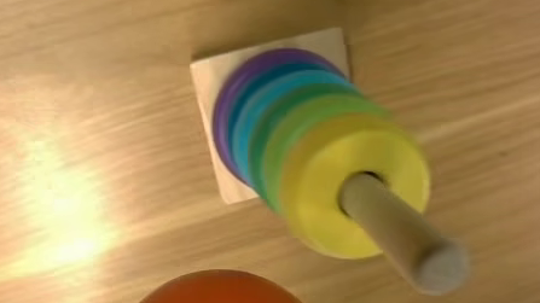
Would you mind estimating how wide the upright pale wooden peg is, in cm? 1.3 centimeters
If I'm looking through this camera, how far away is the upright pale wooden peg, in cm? 11.3 centimeters
